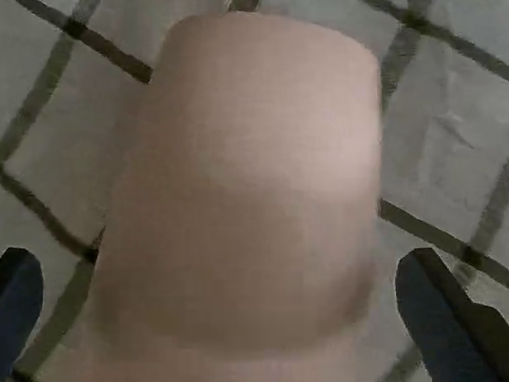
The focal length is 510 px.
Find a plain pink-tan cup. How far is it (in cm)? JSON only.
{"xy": [231, 288], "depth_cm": 9.5}
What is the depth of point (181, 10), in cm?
17.2
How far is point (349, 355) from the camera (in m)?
0.10
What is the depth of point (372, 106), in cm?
12.2
